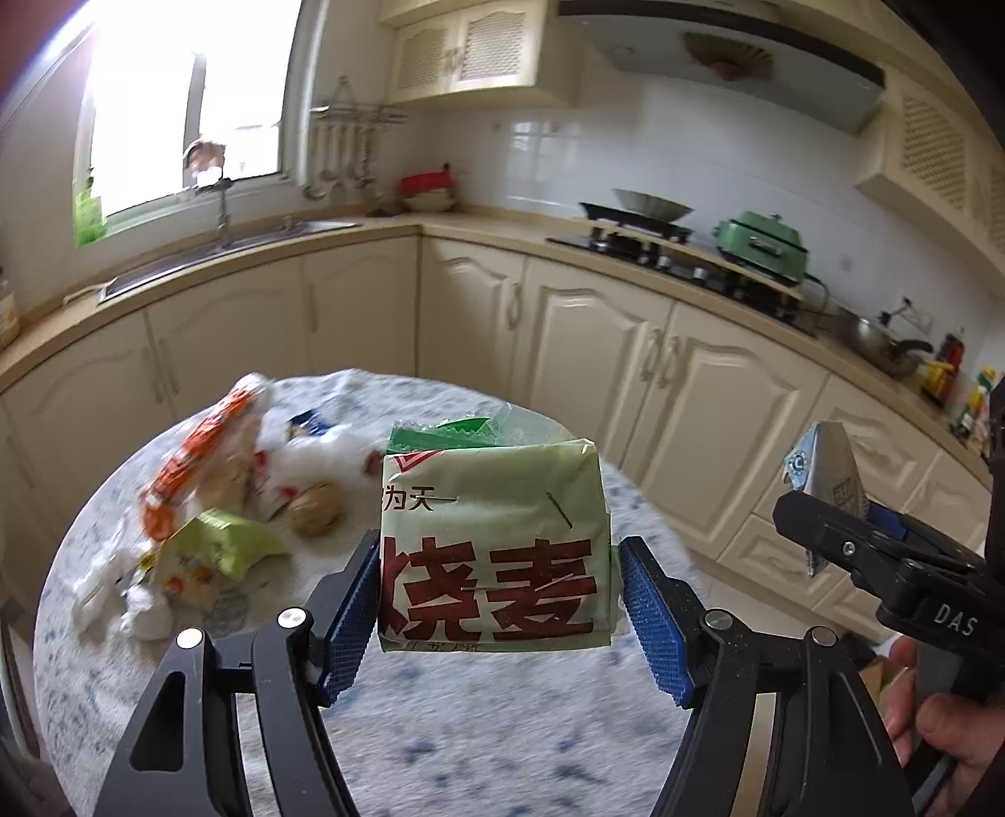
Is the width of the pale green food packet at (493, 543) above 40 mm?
Yes
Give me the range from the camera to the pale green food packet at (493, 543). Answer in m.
0.103 m or so.
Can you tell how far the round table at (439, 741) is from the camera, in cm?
Close to 18.4 cm.
